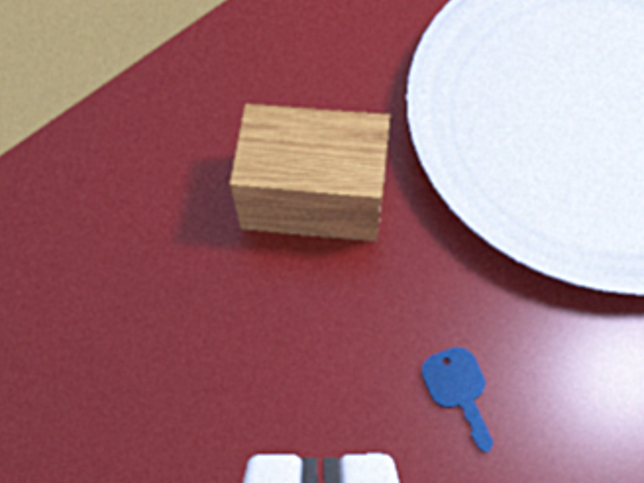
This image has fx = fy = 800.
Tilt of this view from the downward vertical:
27°
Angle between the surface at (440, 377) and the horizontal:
0°
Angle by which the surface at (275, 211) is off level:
90°
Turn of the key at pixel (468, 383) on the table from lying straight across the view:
69°
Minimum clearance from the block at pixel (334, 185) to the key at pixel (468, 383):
6.9cm
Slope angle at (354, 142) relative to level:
0°
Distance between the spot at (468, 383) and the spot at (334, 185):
11.6cm
